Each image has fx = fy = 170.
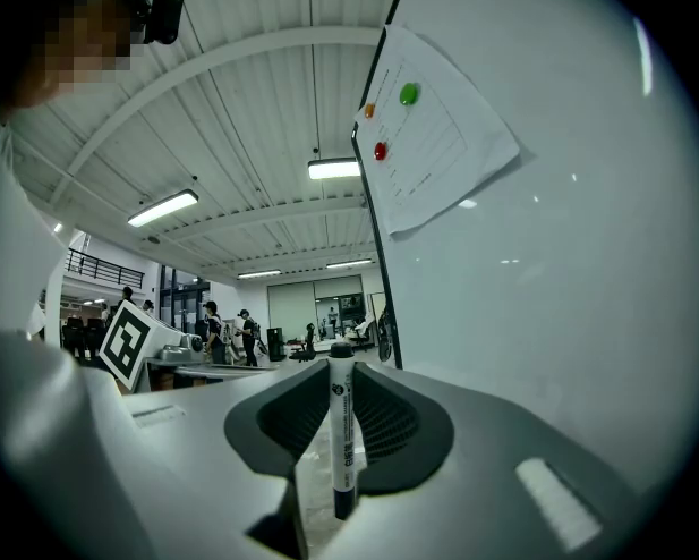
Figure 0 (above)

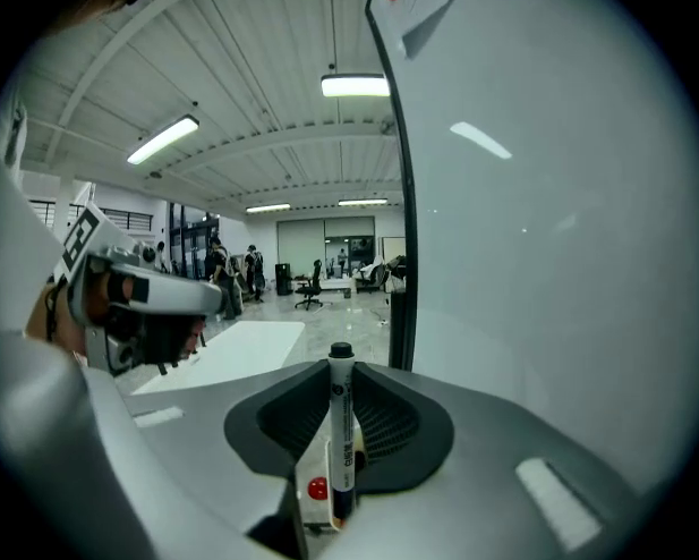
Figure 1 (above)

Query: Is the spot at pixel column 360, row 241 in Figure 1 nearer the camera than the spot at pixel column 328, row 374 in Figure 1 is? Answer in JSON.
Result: {"answer": false}
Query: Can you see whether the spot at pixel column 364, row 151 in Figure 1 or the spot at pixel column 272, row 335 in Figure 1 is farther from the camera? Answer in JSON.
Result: {"answer": "spot at pixel column 364, row 151 in Figure 1"}
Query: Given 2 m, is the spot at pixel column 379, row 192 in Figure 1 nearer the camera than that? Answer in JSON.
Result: {"answer": false}
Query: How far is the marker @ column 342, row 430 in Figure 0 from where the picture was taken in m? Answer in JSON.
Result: {"answer_m": 0.099}
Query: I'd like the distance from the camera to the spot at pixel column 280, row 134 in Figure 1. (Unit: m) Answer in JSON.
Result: {"answer_m": 1.625}
